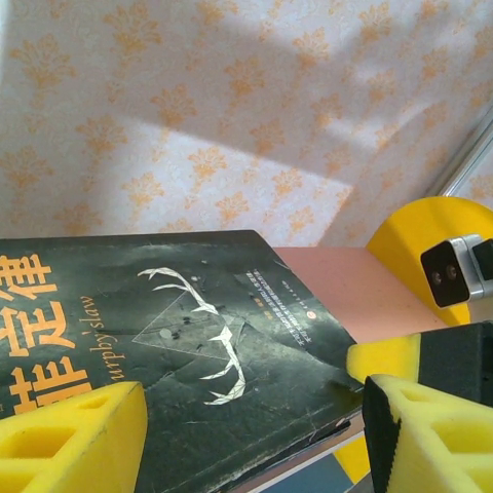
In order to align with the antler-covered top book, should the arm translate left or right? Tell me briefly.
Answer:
Compared with the jaws, the antler-covered top book is off to the left.
